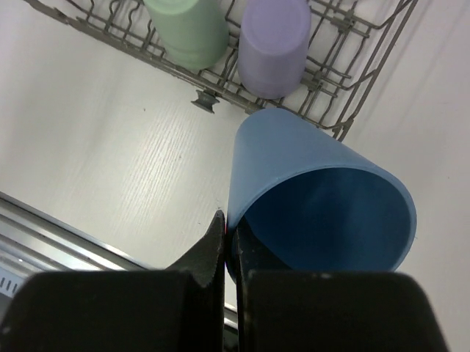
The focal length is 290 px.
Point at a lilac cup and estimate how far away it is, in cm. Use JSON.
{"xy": [275, 34], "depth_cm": 24.7}
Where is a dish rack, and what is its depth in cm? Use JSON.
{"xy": [338, 81], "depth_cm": 37.7}
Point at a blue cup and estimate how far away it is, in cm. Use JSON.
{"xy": [324, 208], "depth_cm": 18.3}
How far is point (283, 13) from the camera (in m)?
0.244
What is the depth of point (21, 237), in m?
0.437
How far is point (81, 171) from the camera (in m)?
0.420
